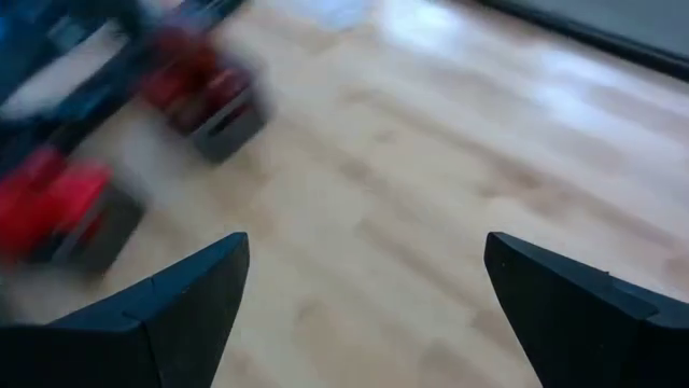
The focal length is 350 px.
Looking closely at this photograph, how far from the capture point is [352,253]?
0.397 m

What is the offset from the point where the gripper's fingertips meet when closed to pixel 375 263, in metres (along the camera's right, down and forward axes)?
(0.023, 0.058, 0.280)

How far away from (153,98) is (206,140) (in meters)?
0.097

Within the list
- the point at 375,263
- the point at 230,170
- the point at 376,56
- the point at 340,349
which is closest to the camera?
the point at 340,349

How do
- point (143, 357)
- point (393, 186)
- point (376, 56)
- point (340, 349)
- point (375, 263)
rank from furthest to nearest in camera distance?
point (376, 56)
point (393, 186)
point (375, 263)
point (340, 349)
point (143, 357)

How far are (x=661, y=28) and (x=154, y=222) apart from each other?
28.32 inches

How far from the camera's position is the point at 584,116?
0.438 m

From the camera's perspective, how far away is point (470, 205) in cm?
40.6

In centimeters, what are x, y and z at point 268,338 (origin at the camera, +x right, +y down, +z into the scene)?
(-8.0, 15.2, 36.8)

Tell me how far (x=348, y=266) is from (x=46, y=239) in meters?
0.327

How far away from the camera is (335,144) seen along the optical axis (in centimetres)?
46.1

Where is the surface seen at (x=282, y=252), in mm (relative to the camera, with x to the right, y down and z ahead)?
(-72, 67, 406)

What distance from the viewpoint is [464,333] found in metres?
0.350

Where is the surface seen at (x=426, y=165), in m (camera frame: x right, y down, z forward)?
(0.101, -0.036, 0.434)

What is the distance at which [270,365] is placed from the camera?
35.6cm

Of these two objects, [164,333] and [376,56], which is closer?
[164,333]

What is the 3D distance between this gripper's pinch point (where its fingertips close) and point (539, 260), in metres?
0.044

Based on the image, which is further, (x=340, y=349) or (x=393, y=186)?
(x=393, y=186)

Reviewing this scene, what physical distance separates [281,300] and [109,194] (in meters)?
0.235

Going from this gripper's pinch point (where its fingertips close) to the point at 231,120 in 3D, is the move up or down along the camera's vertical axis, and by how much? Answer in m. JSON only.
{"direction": "up", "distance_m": 0.110}

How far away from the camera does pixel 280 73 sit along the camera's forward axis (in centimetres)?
52.5

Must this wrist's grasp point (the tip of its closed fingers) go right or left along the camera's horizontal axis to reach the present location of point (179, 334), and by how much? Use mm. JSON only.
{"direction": "left", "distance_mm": 44}

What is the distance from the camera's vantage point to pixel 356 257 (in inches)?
15.56

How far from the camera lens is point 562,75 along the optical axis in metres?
0.467

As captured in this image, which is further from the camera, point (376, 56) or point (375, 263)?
point (376, 56)

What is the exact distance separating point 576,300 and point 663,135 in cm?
48.8

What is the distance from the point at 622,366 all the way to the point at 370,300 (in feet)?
1.058
